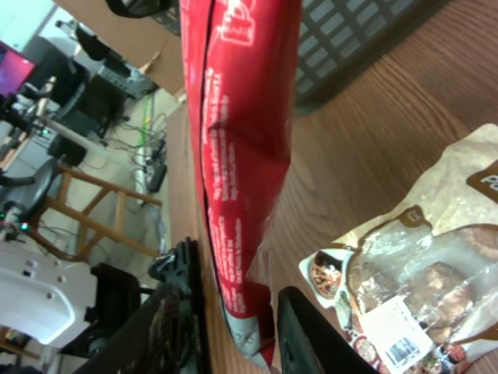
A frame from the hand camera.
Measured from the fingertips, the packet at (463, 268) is 25.2cm away.
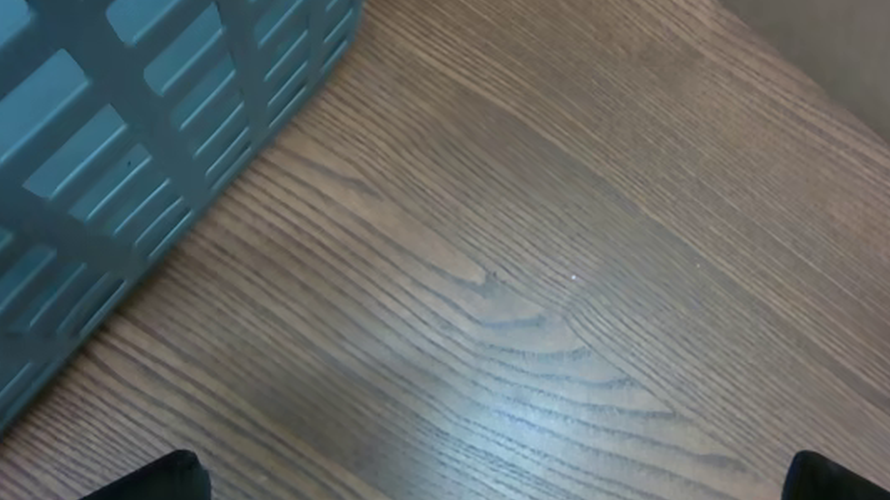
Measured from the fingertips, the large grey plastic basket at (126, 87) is 12.2cm away.
